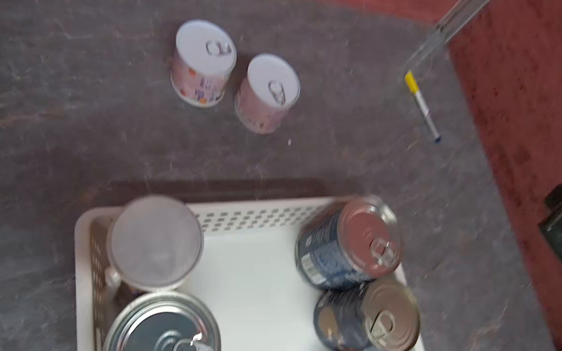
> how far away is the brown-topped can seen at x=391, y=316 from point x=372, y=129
around 33 cm
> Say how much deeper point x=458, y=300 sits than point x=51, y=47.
around 10 cm
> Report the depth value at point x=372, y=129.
around 59 cm
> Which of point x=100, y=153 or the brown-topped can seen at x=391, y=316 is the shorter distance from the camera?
the brown-topped can seen at x=391, y=316
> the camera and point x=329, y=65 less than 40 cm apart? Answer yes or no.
no
